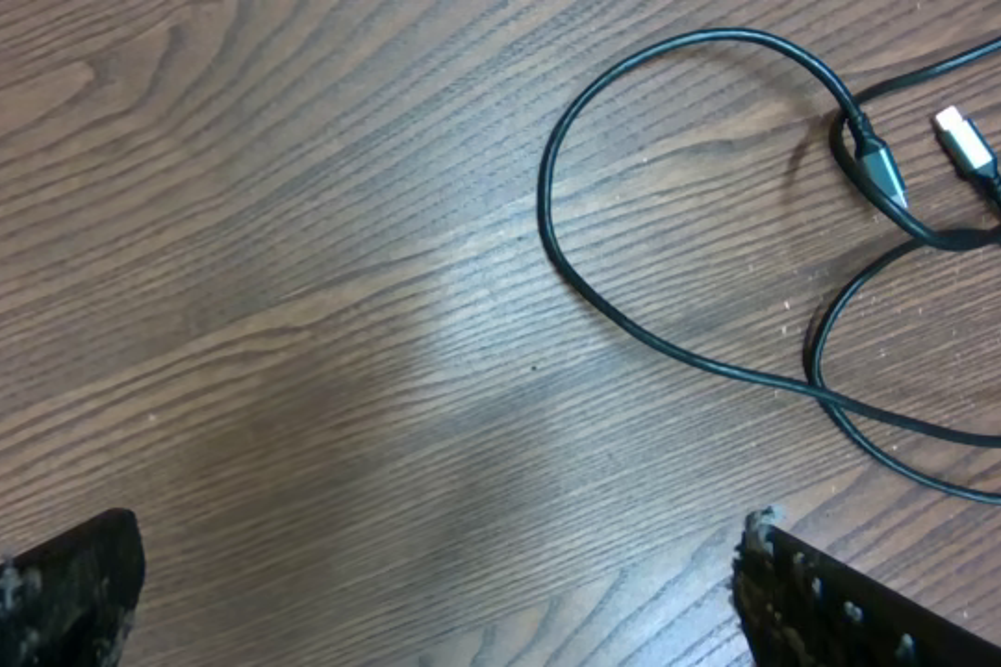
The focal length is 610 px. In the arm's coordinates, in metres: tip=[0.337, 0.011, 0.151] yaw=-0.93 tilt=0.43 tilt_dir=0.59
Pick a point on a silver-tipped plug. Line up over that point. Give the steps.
Silver-tipped plug: at (962, 138)
Where the gripper would land: (439, 407)
Offset right in the picture ≈ 0.219 m
Offset up in the picture ≈ 0.116 m
Picture right, in the arm's axes = (cos(yaw), sin(yaw)) = (cos(-0.93), sin(-0.93)) = (0.598, -0.802)
Picture up, in the arm's axes = (-sin(yaw), cos(yaw)) = (0.802, 0.598)
Move = offset right × picture right + offset up × picture up = 0.219 × (0.598, -0.802) + 0.116 × (0.802, 0.598) = (0.224, -0.106) m
Goal = tip + move = (0.337, 0.011) + (0.224, -0.106) = (0.561, -0.095) m
Length of the move = √(0.224² + (-0.106)²) = 0.248 m
Lined up to begin with (within 0.02 m)? 0.248 ≥ 0.02, so no
